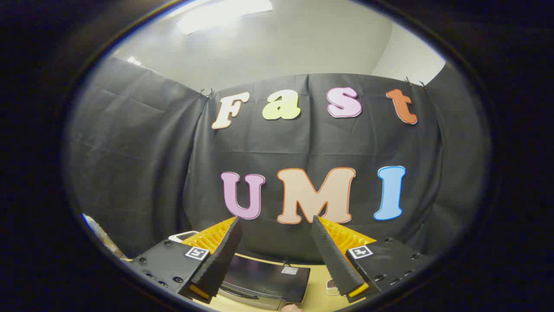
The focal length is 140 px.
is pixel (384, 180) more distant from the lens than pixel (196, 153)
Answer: nope
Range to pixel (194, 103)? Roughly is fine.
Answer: about 90 cm
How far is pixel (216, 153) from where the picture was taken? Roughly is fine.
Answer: about 84 cm
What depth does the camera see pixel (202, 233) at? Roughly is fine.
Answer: about 9 cm
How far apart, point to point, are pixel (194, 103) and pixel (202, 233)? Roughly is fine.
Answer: about 118 cm
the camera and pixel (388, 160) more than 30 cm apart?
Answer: yep
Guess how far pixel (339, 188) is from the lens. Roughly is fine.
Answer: about 59 cm
